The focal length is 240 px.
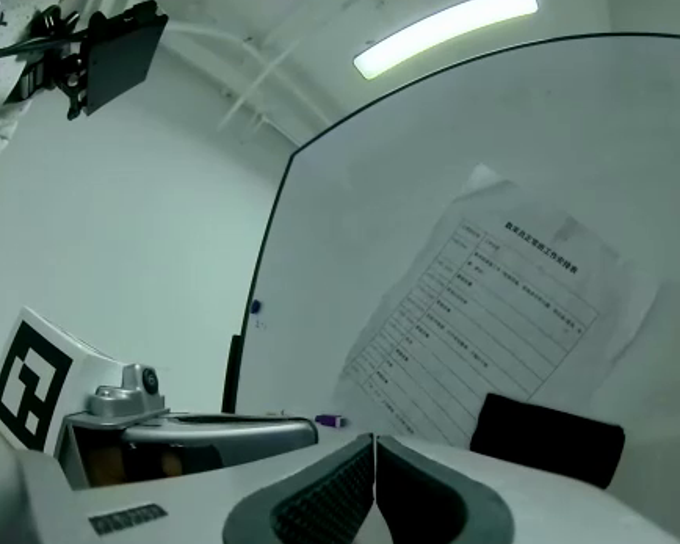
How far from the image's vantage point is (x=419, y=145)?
0.374m

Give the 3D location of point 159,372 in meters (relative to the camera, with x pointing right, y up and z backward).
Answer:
(-1.091, -0.541, -1.169)

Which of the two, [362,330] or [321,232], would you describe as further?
[321,232]

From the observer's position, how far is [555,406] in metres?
0.121

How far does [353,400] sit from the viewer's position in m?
0.247

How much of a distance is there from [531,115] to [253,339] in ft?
1.973

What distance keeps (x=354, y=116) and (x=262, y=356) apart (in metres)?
0.633

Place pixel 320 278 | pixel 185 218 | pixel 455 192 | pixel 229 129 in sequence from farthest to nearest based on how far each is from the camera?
pixel 229 129 > pixel 185 218 > pixel 320 278 > pixel 455 192

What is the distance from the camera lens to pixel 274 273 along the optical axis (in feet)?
1.609

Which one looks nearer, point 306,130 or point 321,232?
point 321,232

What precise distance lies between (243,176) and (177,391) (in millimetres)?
1743

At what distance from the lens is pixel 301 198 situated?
0.565 meters

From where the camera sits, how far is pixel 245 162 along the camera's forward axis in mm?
2085

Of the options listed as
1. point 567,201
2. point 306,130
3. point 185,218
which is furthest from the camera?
point 306,130

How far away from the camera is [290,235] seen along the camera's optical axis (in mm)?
514

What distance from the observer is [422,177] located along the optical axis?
13.07 inches

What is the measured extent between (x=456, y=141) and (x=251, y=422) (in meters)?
0.417

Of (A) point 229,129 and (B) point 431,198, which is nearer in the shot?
(B) point 431,198

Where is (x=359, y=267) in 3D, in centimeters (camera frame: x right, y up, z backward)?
(2.7, 0.7, -33.3)

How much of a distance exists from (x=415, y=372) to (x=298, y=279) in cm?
27.1

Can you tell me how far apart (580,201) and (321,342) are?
353 millimetres

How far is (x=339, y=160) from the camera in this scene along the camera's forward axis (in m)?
0.532

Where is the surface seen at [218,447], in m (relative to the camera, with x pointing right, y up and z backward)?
(-0.065, -0.085, -0.095)
